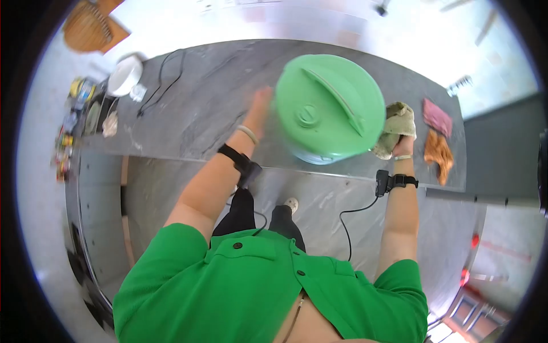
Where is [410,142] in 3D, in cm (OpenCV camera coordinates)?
(33.9, -8.4, 38.2)

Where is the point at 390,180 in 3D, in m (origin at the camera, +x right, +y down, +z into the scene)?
(0.278, 0.019, 0.402)

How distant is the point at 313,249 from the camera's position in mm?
1429

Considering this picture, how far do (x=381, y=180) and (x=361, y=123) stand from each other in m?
0.163

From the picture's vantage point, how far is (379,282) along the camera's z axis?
23.6 centimetres

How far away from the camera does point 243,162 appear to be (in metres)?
0.368

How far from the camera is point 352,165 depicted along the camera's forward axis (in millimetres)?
621

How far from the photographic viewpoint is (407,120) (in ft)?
1.192

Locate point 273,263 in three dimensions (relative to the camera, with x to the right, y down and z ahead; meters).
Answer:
(-0.014, 0.114, 0.203)

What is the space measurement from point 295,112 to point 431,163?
0.732 metres

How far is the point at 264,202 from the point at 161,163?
3.859 feet

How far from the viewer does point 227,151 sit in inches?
13.53

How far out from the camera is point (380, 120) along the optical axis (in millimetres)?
361

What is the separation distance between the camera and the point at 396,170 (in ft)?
1.324

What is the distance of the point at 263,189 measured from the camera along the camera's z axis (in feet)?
4.787

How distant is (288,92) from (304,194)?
1.159m

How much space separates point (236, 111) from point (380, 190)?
58.3 cm
